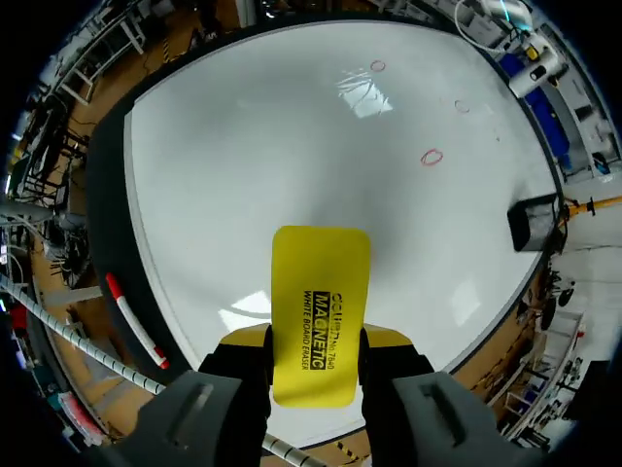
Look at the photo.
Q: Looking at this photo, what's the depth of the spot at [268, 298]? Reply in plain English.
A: It's about 0.184 m away.
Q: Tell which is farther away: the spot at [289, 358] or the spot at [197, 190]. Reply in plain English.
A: the spot at [197, 190]
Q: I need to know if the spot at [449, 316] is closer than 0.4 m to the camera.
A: yes
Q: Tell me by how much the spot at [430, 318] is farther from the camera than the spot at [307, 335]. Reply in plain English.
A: 0.103 m farther.
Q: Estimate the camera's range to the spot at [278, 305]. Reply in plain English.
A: 0.095 m from the camera.
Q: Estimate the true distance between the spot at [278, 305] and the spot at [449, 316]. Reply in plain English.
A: Around 0.219 m.
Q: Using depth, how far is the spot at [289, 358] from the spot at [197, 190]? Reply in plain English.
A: The distance is about 0.181 m.
